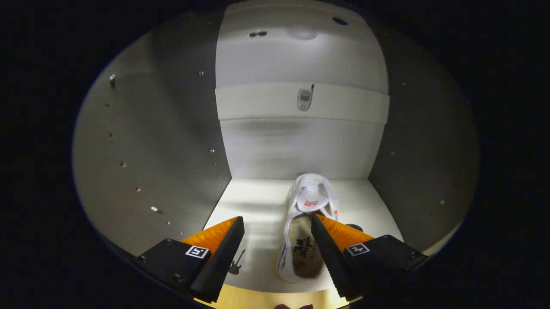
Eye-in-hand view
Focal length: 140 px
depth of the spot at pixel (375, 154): 0.262 metres
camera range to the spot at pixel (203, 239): 0.086 metres
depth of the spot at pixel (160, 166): 0.115 metres
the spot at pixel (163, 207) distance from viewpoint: 0.111 metres
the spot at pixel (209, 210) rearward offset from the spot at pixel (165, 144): 0.080 metres
